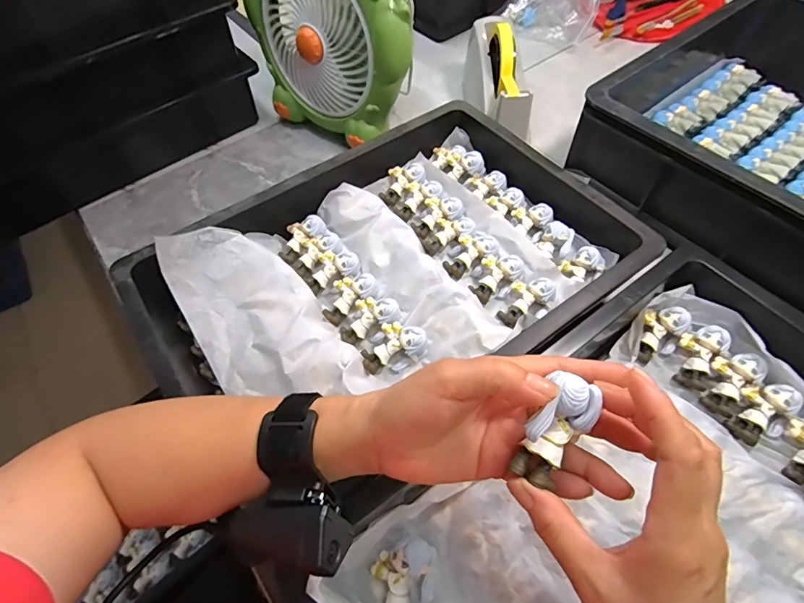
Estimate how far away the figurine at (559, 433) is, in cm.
22.9
